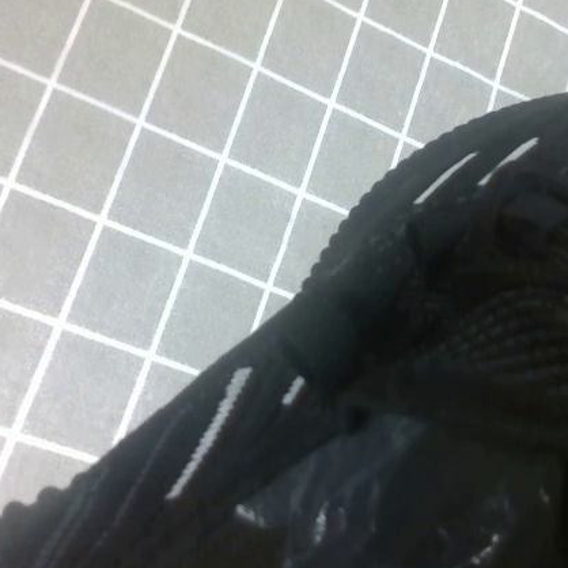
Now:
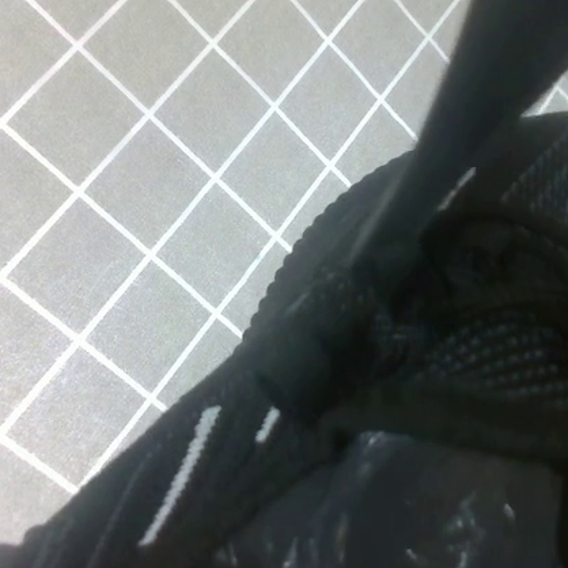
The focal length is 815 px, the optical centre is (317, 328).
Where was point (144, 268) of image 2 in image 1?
[186, 269]
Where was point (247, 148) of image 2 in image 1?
[245, 118]
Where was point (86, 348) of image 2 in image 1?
[159, 361]
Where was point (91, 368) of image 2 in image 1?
[171, 378]
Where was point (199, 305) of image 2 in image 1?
[249, 285]
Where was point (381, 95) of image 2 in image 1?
[360, 13]
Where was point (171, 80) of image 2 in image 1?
[150, 81]
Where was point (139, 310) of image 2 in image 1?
[195, 310]
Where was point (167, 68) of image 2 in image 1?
[142, 71]
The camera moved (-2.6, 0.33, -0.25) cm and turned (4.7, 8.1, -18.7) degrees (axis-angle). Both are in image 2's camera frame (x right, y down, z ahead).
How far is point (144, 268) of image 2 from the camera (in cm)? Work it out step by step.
Match in image 1: (186, 269)
Lens distortion: small
Corrected for the turn = (186, 269) rotated by (-4.7, -8.1, 18.7) degrees = (83, 275)
Shift in x = 83 - 144 = -61 px
Pixels from centre = 83 - 317 = -234 px
Depth = (focal length * move right - pixels from centre * move ahead) / shift = (815 * (-2.6) - (-234) * (-0.25)) / (-61) = (-2119 - 58.5) / (-61) = -2177.5 / (-61) = 35.7 cm
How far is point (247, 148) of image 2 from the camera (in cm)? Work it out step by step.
Match in image 1: (245, 118)
Lens distortion: small
Corrected for the turn = (245, 118) rotated by (-4.7, -8.1, 18.7) degrees = (192, 154)
Shift in x = 192 - 247 = -55 px
Pixels from centre = 192 - 317 = -125 px
Depth = (focal length * move right - pixels from centre * move ahead) / shift = (815 * (-2.6) - (-125) * (-0.25)) / (-55) = (-2119 - 31.25) / (-55) = -2150.25 / (-55) = 39.1 cm
